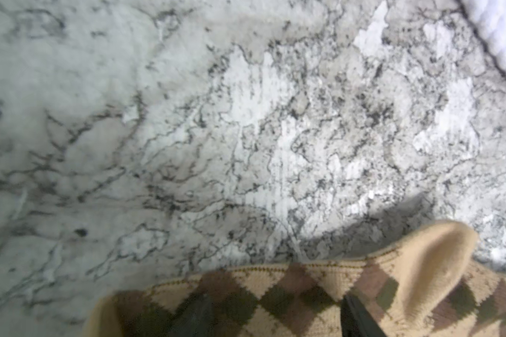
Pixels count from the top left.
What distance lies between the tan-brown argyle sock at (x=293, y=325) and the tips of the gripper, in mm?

roughly 11 mm

